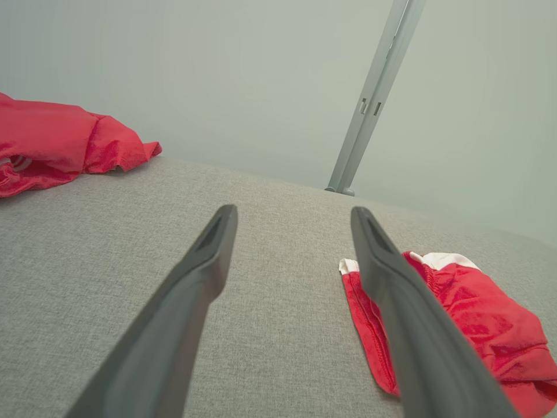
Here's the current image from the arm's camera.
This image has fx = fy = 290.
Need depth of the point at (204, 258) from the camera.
Around 8cm.
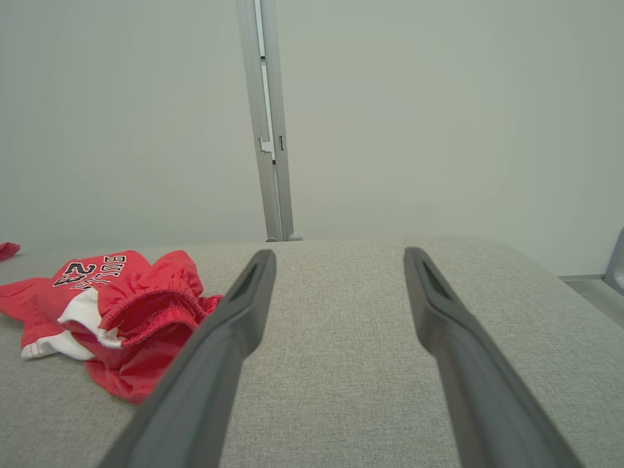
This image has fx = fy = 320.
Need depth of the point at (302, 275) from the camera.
Around 42cm.
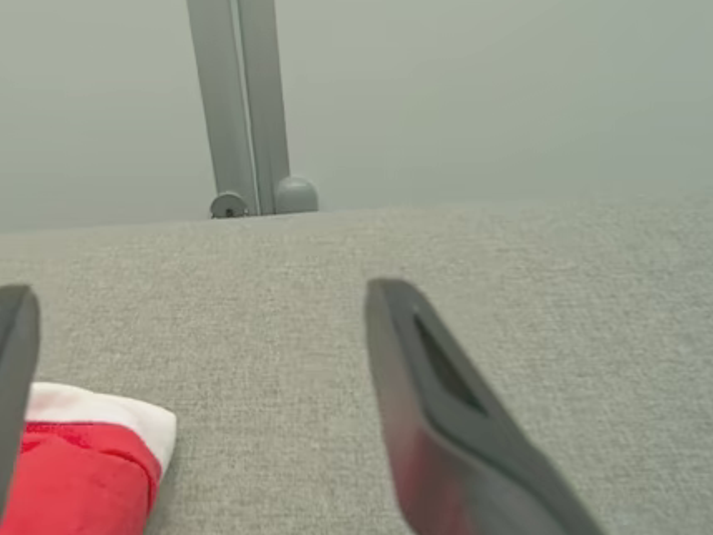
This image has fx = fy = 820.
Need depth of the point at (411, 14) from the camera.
Around 71cm.
